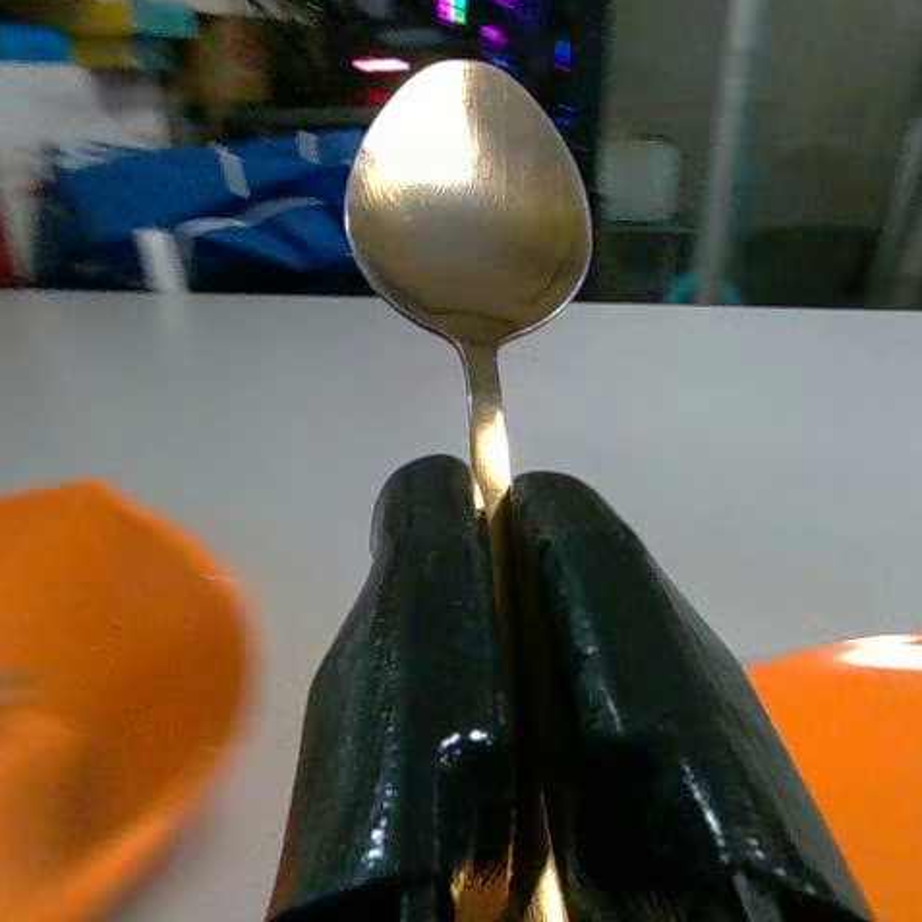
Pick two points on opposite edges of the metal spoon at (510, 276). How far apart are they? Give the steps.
Actual span: about 3.3 cm
Edge pixels: (418, 322), (591, 236)
Span in pixels = sqrt((591 - 418)^2 + (322 - 236)^2) = 193 px
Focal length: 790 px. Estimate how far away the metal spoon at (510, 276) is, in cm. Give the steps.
Distance = focal length * actual span / span in pixels = 790 * 3.3 / 193 = 13.5 cm
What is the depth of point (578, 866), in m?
0.064
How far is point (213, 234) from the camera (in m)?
0.746
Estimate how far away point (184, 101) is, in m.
1.078
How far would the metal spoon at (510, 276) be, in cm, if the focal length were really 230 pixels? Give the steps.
Distance = focal length * actual span / span in pixels = 230 * 3.3 / 193 = 3.9 cm
